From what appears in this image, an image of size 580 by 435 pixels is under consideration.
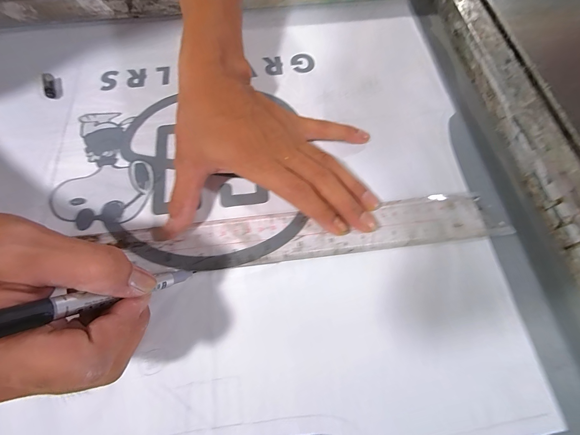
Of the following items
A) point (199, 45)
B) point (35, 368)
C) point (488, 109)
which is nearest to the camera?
point (35, 368)

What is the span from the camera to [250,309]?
205mm

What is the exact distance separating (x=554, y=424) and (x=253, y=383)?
19.0cm

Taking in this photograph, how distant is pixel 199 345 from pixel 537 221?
281mm

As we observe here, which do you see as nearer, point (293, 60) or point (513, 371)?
point (513, 371)

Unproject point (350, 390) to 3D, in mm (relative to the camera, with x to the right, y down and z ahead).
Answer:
(39, 114, 184)

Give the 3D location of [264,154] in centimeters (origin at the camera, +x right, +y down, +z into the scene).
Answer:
(-1.9, -4.7, 21.0)

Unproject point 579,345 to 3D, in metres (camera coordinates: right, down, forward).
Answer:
(0.200, 0.088, 0.193)

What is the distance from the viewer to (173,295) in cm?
20.7

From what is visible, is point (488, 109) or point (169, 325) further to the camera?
point (488, 109)

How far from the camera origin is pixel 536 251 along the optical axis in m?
0.218

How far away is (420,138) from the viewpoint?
261 millimetres

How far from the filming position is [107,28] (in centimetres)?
31.8

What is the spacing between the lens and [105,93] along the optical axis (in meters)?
0.285

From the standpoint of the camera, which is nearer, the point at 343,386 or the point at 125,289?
the point at 125,289

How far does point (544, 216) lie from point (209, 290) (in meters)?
0.273

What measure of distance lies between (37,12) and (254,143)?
319 millimetres

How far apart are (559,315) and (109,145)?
38.9cm

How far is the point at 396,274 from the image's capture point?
215 millimetres

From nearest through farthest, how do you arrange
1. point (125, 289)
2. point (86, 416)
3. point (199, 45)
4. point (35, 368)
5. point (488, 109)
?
point (35, 368) < point (125, 289) < point (86, 416) < point (199, 45) < point (488, 109)

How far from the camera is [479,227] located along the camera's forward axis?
22.6 centimetres

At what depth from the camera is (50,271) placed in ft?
0.429

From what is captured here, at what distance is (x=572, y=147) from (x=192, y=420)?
1.145ft
